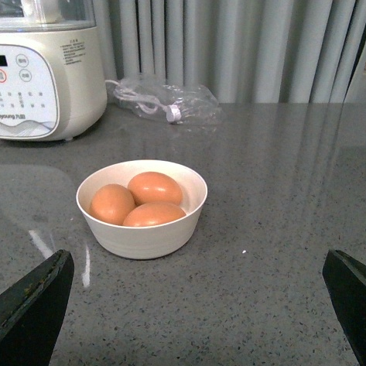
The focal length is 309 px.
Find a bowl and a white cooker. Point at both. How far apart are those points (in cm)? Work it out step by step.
Bowl: pixel (142, 207), depth ~ 26.0 cm
White cooker: pixel (24, 69), depth ~ 40.8 cm
Difference in the image plane ~ 24.4 cm
Depth difference = 40.8 - 26.0 = 14.8 cm
Straight-line distance = sqrt(difference in the image plane**2 + depth difference**2) = sqrt(24.4**2 + 14.8**2) = 28.5 cm
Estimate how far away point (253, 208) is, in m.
0.333
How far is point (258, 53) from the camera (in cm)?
67.7
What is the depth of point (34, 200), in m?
0.355
